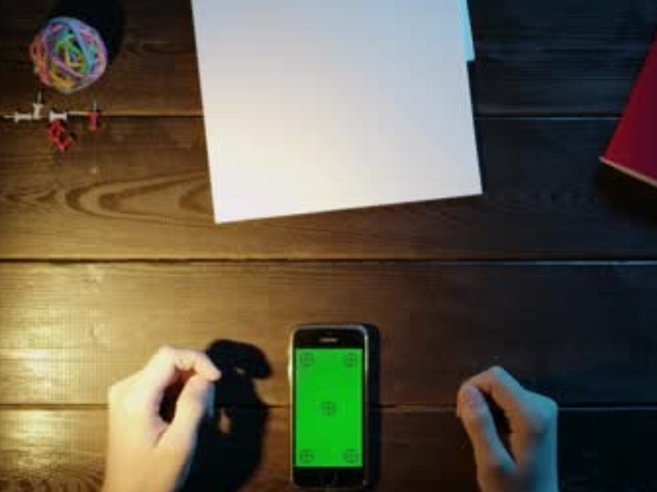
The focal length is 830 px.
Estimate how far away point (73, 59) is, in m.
0.79
